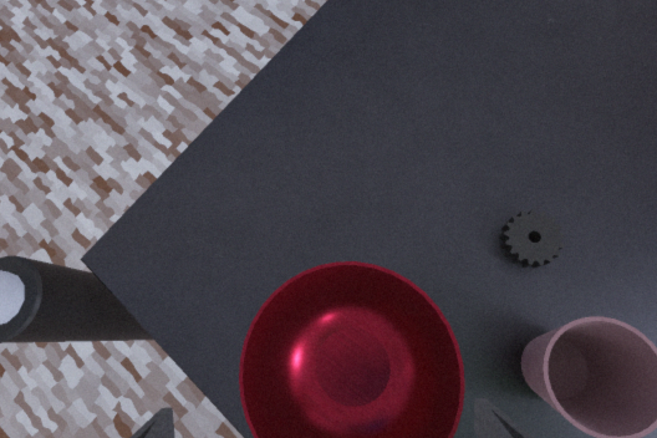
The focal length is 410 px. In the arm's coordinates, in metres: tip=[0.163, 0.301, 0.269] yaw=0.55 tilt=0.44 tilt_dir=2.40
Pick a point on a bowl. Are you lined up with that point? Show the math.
Bowl: at (351, 381)
Going straight down, the gripper lands at: (356, 367)
Error right in the picture ≈ -0.005 m
Error up in the picture ≈ -0.011 m
Picture right, in the arm's axes = (cos(yaw), sin(yaw)) = (cos(0.55), sin(0.55)) = (0.853, 0.523)
Picture up, in the arm's axes = (-sin(yaw), cos(yaw)) = (-0.523, 0.853)
Move = error right · picture right + error up · picture up = -0.005 · (0.853, 0.523) + (-0.011) · (-0.523, 0.853) = (0.001, -0.012) m
Goal = tip + move = (0.163, 0.301) + (0.001, -0.012) = (0.164, 0.289) m
Distance to move = √(0.001² + (-0.012)²) = 0.012 m
Lined up (within 0.02 m)? 0.012 < 0.02, so yes
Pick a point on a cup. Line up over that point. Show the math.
Cup: at (600, 377)
Going straight down, the gripper lands at: (356, 367)
Error right in the picture ≈ 0.197 m
Error up in the picture ≈ -0.009 m
Picture right, in the arm's axes = (cos(yaw), sin(yaw)) = (cos(0.55), sin(0.55)) = (0.853, 0.523)
Picture up, in the arm's axes = (-sin(yaw), cos(yaw)) = (-0.523, 0.853)
Move = error right · picture right + error up · picture up = 0.197 · (0.853, 0.523) + (-0.009) · (-0.523, 0.853) = (0.173, 0.095) m
Goal = tip + move = (0.163, 0.301) + (0.173, 0.095) = (0.336, 0.396) m
Distance to move = √(0.173² + 0.095²) = 0.197 m
Lined up already (within 0.02 m)? 0.197 ≥ 0.02, so no
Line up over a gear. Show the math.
Gear: at (540, 235)
Going straight down, the gripper lands at: (356, 367)
Error right in the picture ≈ 0.172 m
Error up in the picture ≈ 0.110 m
Picture right, in the arm's axes = (cos(yaw), sin(yaw)) = (cos(0.55), sin(0.55)) = (0.853, 0.523)
Picture up, in the arm's axes = (-sin(yaw), cos(yaw)) = (-0.523, 0.853)
Move = error right · picture right + error up · picture up = 0.172 · (0.853, 0.523) + 0.110 · (-0.523, 0.853) = (0.089, 0.184) m
Goal = tip + move = (0.163, 0.301) + (0.089, 0.184) = (0.252, 0.485) m
Distance to move = √(0.089² + 0.184²) = 0.204 m
Lined up already (within 0.02 m)? 0.204 ≥ 0.02, so no
